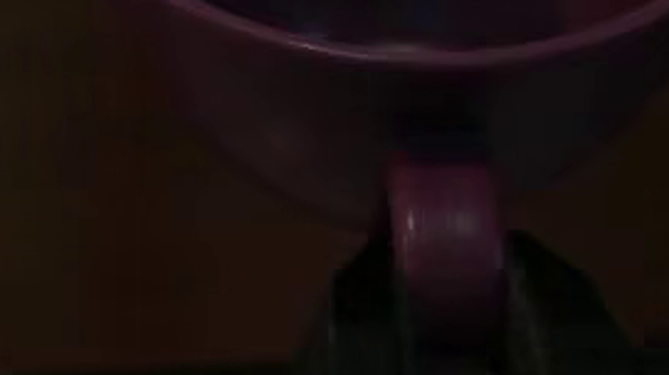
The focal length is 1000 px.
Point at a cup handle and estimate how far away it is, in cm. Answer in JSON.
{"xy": [445, 225], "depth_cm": 9.6}
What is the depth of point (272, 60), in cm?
9.8
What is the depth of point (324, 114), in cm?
10.3
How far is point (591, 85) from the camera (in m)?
0.103
